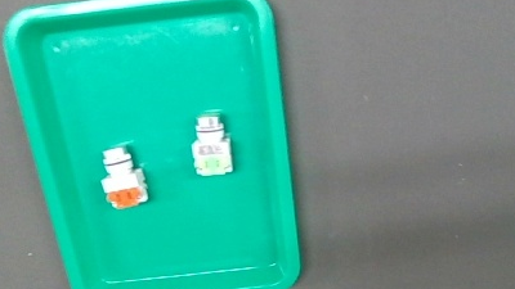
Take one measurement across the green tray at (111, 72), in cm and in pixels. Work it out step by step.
True size: about 26.3 cm
Edge pixels: (36, 164), (284, 135)
Apparent size = sqrt((284 - 36)^2 + (164 - 135)^2) = 250 px
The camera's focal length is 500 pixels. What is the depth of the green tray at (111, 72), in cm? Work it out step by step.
Distance from the camera = focal length * true size / apparent size = 500 * 26.3 / 250 = 52.6 cm
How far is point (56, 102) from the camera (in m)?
0.53
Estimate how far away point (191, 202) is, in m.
0.57
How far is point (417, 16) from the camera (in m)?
0.51
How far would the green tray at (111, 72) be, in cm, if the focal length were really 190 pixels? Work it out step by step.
Distance from the camera = focal length * true size / apparent size = 190 * 26.3 / 250 = 20.0 cm
